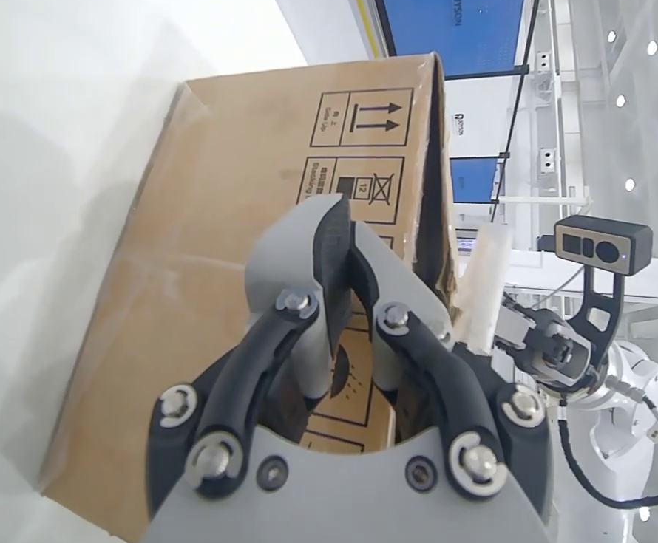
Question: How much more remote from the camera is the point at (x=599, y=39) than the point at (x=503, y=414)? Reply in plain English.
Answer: That's about 187.4 inches.

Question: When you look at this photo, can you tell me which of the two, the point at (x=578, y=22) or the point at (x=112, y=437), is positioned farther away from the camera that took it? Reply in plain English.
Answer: The point at (x=578, y=22), by depth.

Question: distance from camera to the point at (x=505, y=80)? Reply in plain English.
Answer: The depth is 103.2 inches.

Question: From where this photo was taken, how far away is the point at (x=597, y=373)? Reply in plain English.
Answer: The point at (x=597, y=373) sits about 11.3 inches away.

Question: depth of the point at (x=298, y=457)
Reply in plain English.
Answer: Close to 2.6 inches.

